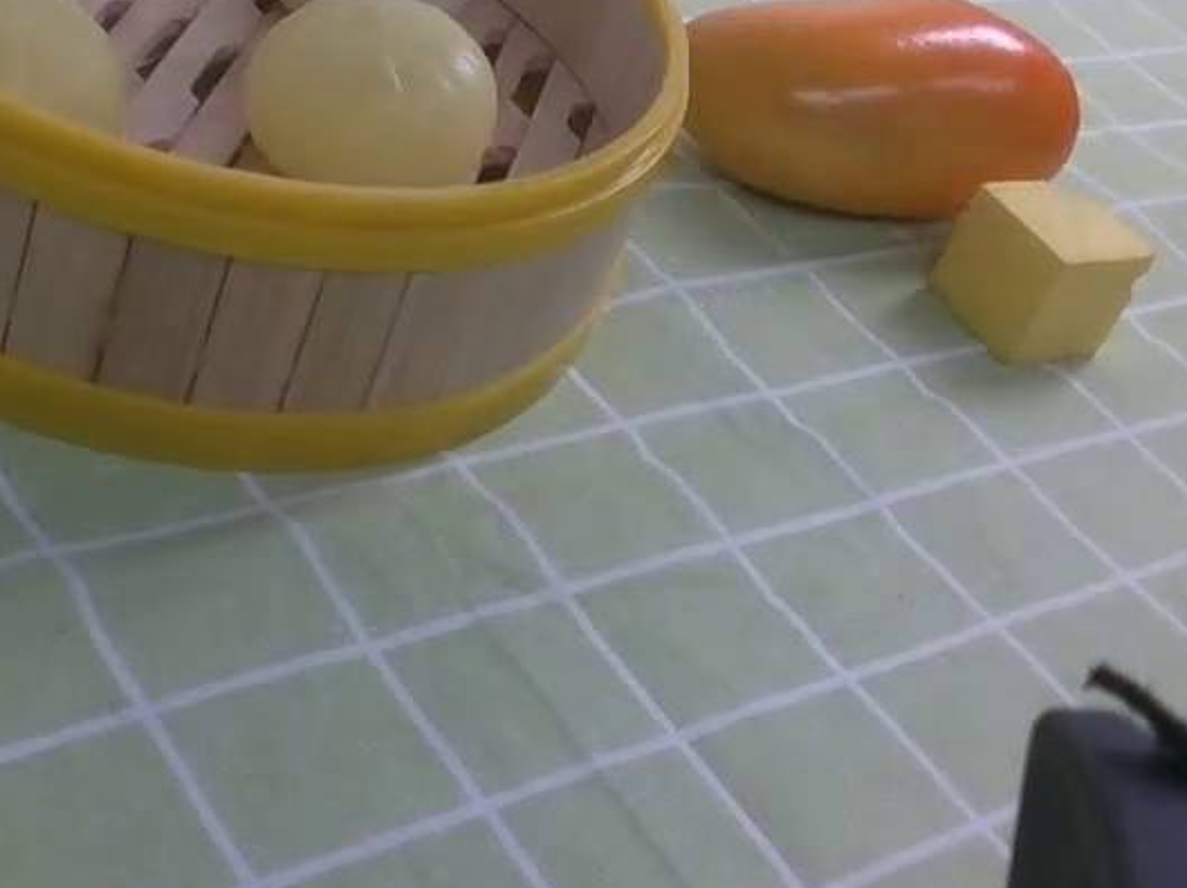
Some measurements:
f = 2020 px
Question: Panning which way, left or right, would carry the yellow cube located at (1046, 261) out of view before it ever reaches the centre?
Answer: left

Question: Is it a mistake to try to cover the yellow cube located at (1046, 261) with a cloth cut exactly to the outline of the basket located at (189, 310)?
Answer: no

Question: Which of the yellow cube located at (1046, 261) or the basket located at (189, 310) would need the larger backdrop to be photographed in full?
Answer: the basket

